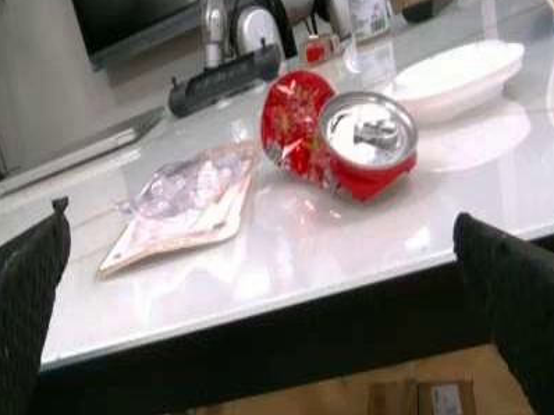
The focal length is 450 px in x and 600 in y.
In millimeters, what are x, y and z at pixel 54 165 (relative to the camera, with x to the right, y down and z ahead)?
(-389, -57, 746)

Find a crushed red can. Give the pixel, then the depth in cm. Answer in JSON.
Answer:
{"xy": [350, 139], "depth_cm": 25.6}

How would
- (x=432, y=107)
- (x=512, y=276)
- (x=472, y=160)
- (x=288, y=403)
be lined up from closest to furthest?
(x=512, y=276) → (x=472, y=160) → (x=432, y=107) → (x=288, y=403)

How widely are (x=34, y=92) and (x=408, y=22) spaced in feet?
8.45

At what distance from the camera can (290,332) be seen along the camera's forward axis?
0.21 m

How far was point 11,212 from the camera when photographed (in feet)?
1.98

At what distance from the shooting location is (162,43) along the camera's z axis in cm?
253.2

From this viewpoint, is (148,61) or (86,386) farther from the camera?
(148,61)

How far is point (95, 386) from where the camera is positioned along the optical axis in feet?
0.76

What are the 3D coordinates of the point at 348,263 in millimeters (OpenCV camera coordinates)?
(33, 20, 216)

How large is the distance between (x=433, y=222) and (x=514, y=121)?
0.10m

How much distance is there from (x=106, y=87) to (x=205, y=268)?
2.62 meters

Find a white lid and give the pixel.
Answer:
(464, 75)

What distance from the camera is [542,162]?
23.9 centimetres

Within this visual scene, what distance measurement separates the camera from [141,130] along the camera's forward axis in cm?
75.7

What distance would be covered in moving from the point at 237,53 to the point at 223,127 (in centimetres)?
52.6

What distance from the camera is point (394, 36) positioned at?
69.8 centimetres

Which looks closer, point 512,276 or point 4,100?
point 512,276

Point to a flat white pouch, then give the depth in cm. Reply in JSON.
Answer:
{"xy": [184, 204], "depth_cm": 35.0}

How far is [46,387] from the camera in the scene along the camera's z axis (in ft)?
0.76
